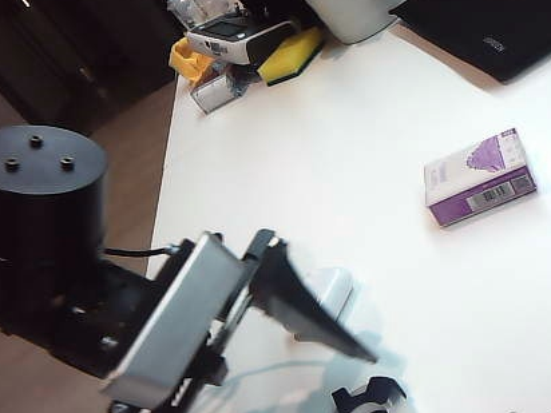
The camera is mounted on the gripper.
1. Give the depth of the box at pixel <483, 175> relative to the camera.
[A] 21.4 centimeters [B] 80.5 centimeters [C] 41.5 centimeters [D] 11.0 centimeters
[C] 41.5 centimeters
2. The box at pixel <483, 175>: how long?
[A] 7.3 centimeters [B] 4.0 centimeters [C] 13.6 centimeters [D] 25.3 centimeters
[A] 7.3 centimeters
